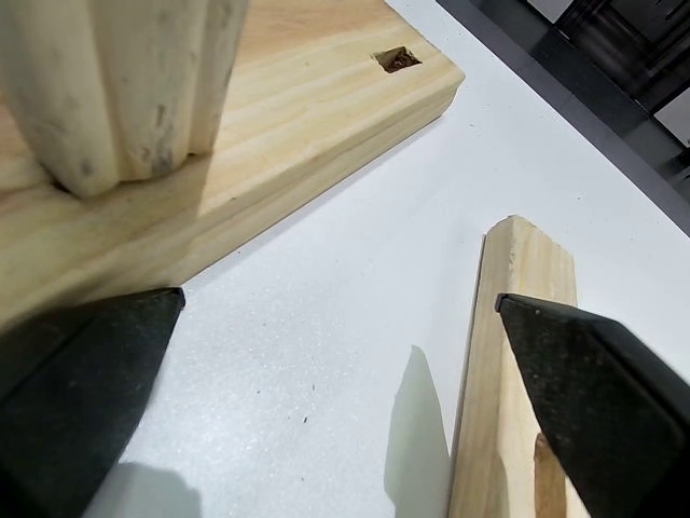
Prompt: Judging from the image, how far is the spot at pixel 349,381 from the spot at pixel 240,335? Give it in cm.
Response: approximately 3.8 cm

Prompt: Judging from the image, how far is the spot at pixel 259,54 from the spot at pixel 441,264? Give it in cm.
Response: approximately 11.4 cm

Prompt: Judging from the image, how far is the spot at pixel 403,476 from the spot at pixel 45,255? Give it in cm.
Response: approximately 10.9 cm

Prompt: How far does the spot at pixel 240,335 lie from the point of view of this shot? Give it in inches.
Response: approximately 4.0 in

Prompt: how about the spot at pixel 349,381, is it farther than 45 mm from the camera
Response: yes

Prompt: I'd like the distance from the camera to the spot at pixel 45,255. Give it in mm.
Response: approximately 69 mm

